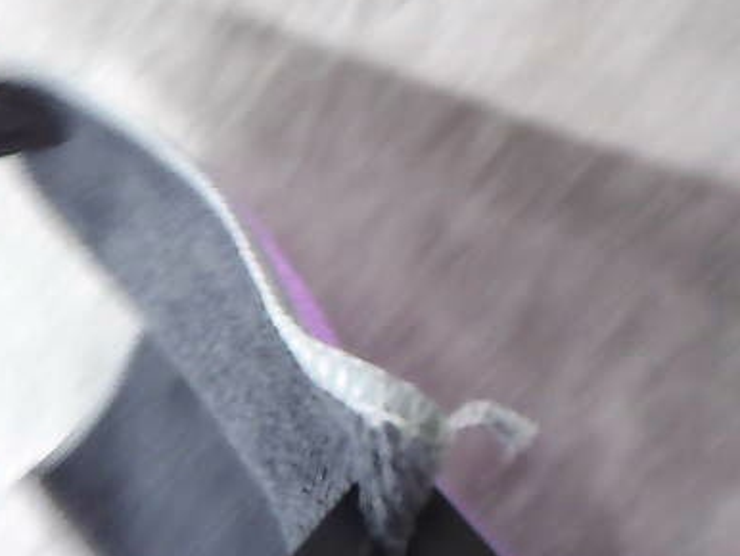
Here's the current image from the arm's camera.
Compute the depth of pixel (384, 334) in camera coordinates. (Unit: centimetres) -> 23.9 centimetres
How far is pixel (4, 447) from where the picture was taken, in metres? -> 0.433 metres
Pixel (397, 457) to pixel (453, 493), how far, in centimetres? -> 11.9 centimetres
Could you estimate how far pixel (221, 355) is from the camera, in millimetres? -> 271 millimetres
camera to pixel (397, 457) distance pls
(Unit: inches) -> 3.8 inches
